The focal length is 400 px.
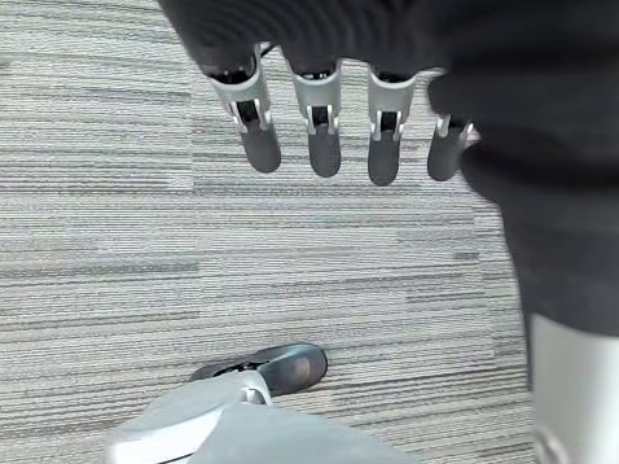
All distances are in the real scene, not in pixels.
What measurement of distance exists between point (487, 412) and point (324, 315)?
29.2 cm

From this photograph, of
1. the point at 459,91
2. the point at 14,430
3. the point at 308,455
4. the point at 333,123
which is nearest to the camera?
the point at 459,91

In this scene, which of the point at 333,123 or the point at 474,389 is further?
the point at 474,389

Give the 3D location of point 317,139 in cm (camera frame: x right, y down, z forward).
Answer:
(0.4, -4.2, 18.7)

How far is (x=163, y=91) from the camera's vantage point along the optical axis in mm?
624

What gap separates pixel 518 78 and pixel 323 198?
1.887 ft

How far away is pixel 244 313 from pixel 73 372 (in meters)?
0.225

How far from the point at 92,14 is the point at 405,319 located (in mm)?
638

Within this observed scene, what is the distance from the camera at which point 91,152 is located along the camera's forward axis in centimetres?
59.1

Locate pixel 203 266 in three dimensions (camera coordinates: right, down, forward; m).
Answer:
(-0.147, 0.049, 0.577)

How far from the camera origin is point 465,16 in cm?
5.3

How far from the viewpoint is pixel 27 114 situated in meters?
0.591

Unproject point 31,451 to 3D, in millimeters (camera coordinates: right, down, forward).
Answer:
(-347, 276, 514)

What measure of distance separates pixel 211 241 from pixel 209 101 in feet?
0.695

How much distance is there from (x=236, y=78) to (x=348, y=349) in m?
0.516

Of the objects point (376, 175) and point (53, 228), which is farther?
point (53, 228)

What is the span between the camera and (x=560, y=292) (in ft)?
0.189

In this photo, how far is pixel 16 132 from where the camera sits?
584 mm

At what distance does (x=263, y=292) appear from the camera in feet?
1.900

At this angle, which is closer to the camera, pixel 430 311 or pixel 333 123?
pixel 333 123

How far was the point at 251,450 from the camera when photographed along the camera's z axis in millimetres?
149

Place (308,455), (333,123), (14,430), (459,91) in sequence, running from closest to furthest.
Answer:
(459,91), (308,455), (333,123), (14,430)

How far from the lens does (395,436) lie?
0.560 meters
